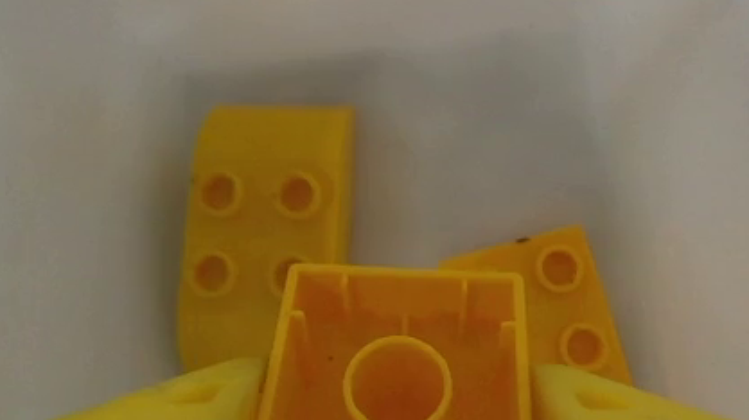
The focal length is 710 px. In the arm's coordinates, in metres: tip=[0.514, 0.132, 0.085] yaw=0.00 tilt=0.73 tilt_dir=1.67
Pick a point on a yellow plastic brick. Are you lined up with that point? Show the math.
Yellow plastic brick: pixel (361, 336)
Spot straight below the gripper: (399, 398)
Gap right in the image ~ -0.005 m
Gap up in the image ~ 0.008 m
Image right, in the arm's axes = (cos(yaw), sin(yaw)) = (cos(0.00), sin(0.00)) = (1.000, 0.000)
Image up, in the arm's axes = (-sin(yaw), cos(yaw)) = (0.000, 1.000)
Move = gap right * image right + gap up * image up = -0.005 * (1.000, 0.000) + 0.008 * (0.000, 1.000) = (-0.005, 0.008) m
Target = tip + move = (0.514, 0.132) + (-0.005, 0.008) = (0.509, 0.140) m
Length of the move = sqrt((-0.005)**2 + 0.008**2) = 0.009 m
Lined up (within 0.02 m)? 0.009 < 0.02, so yes
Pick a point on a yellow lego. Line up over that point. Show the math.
Yellow lego: pixel (572, 331)
Spot straight below the gripper: (399, 398)
Gap right in the image ~ 0.030 m
Gap up in the image ~ 0.009 m
Image right, in the arm's axes = (cos(yaw), sin(yaw)) = (cos(0.00), sin(0.00)) = (1.000, 0.000)
Image up, in the arm's axes = (-sin(yaw), cos(yaw)) = (0.000, 1.000)
Move = gap right * image right + gap up * image up = 0.030 * (1.000, 0.000) + 0.009 * (0.000, 1.000) = (0.030, 0.009) m
Target = tip + move = (0.514, 0.132) + (0.030, 0.009) = (0.544, 0.141) m
Length of the move = sqrt(0.030**2 + 0.009**2) = 0.031 m
Lined up before the move (within 0.02 m)? 0.031 >= 0.02, so no
